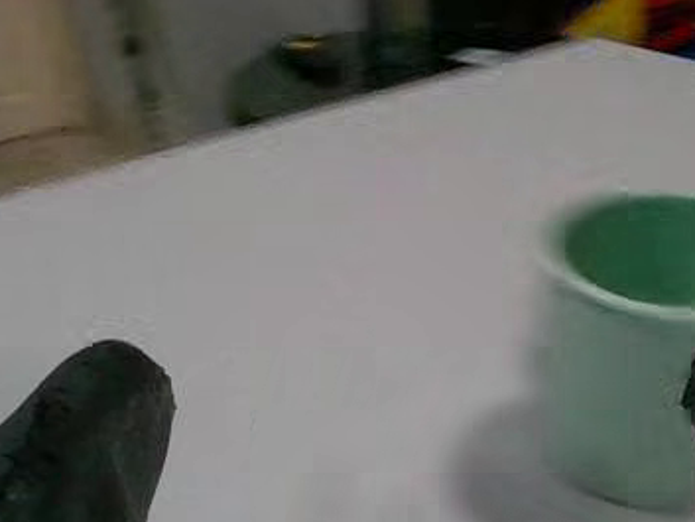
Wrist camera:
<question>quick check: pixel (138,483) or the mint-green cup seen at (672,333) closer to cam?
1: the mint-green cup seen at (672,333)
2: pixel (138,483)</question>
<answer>2: pixel (138,483)</answer>
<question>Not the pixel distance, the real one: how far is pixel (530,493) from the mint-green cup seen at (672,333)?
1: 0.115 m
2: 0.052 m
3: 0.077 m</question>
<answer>3: 0.077 m</answer>
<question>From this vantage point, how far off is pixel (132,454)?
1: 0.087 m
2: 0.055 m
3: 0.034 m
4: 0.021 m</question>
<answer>1: 0.087 m</answer>
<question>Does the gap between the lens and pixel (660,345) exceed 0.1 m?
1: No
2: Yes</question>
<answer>2: Yes</answer>
